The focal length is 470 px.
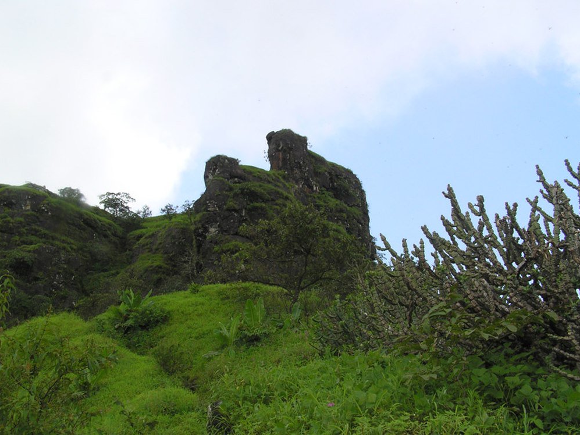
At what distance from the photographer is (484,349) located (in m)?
4.01

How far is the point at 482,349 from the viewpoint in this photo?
13.2 feet

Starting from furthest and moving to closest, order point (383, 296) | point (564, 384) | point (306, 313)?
point (306, 313) → point (383, 296) → point (564, 384)

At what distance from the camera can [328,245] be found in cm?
1484

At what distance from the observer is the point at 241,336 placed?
434 inches

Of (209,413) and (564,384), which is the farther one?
(209,413)

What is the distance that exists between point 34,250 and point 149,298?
30.2 m

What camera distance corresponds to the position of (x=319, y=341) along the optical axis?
7320mm

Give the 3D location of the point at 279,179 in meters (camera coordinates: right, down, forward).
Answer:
(-1.14, -4.07, 50.56)

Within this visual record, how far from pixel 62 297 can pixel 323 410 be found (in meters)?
41.4

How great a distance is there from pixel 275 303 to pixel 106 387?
6.24 meters

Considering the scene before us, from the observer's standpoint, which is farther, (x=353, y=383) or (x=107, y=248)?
(x=107, y=248)

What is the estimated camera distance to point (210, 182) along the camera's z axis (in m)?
42.1

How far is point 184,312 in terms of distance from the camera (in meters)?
14.9

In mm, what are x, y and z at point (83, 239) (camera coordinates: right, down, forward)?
(-21735, 2295, 49045)

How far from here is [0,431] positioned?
312 centimetres

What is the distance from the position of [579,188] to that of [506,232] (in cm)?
70

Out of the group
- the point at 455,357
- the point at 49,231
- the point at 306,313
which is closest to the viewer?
the point at 455,357

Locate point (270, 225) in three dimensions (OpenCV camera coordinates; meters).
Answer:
(-0.67, 0.29, 15.88)

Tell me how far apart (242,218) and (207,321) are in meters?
26.7

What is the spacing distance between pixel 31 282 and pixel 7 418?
41.8 metres

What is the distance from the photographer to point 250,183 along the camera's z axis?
43221 mm

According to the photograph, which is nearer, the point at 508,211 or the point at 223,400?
the point at 508,211
